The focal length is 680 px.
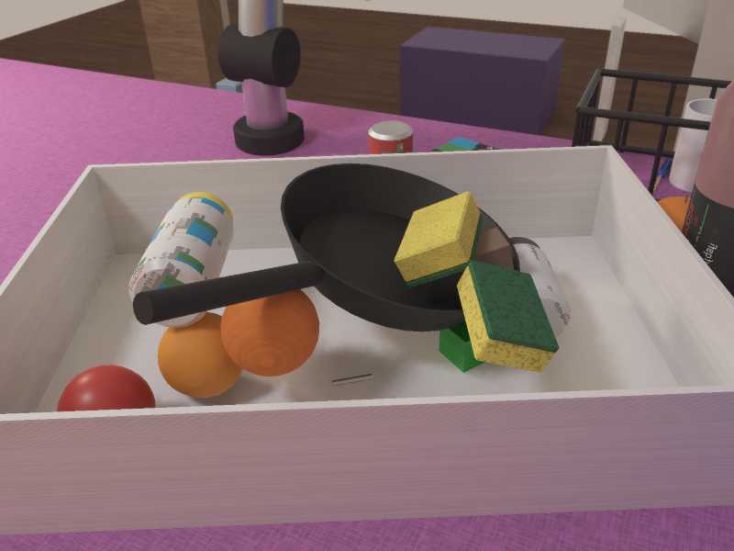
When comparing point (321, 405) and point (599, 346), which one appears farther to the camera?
point (599, 346)

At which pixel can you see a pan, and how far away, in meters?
[347, 242], 0.687 meters

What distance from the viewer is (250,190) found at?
0.796m

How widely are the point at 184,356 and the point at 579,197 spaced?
497mm

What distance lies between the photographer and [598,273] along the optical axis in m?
0.776

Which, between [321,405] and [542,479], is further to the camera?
[542,479]

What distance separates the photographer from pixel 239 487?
0.492 m

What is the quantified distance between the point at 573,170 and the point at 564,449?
410 millimetres

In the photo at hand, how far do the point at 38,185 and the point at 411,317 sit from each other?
70.1 centimetres

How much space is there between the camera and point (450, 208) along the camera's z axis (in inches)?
25.39

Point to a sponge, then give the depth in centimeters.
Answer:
(506, 318), 53.5 centimeters

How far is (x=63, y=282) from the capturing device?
689 mm

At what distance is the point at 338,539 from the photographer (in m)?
0.504

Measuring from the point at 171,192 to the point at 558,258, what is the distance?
0.461 meters

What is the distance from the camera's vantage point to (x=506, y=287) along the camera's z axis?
568 millimetres

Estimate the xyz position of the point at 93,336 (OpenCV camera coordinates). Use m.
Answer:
(-0.284, 0.063, 0.707)

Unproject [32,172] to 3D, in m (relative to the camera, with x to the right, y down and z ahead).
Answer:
(-0.517, -0.159, 1.052)

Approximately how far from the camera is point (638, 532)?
0.502 m

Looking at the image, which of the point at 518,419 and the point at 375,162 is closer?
the point at 518,419
